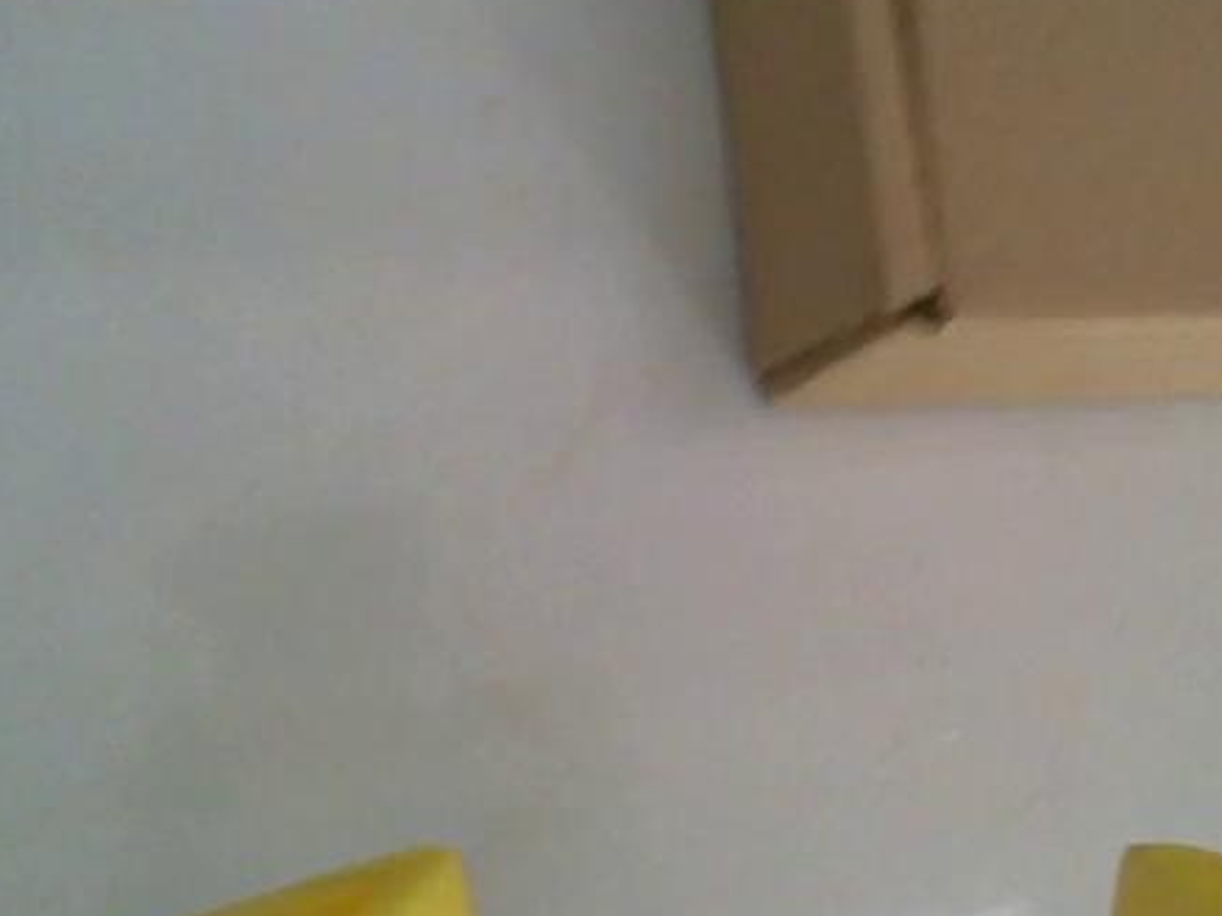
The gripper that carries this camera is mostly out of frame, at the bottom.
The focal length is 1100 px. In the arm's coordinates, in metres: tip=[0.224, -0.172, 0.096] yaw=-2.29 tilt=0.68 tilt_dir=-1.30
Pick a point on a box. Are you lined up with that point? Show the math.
Box: at (1117, 112)
Spot straight below the gripper: (578, 777)
Error right in the picture: about 0.061 m
Error up in the picture: about 0.092 m
Picture right, in the arm's axes = (cos(yaw), sin(yaw)) = (cos(-2.29), sin(-2.29)) = (-0.659, -0.752)
Picture up, in the arm's axes = (-sin(yaw), cos(yaw)) = (0.752, -0.659)
Move = error right * picture right + error up * picture up = 0.061 * (-0.659, -0.752) + 0.092 * (0.752, -0.659) = (0.029, -0.106) m
Goal = tip + move = (0.224, -0.172) + (0.029, -0.106) = (0.253, -0.278) m
Distance to move = sqrt(0.029^2 + (-0.106)^2) = 0.110 m
Lined up (within 0.02 m)? 0.110 >= 0.02, so no
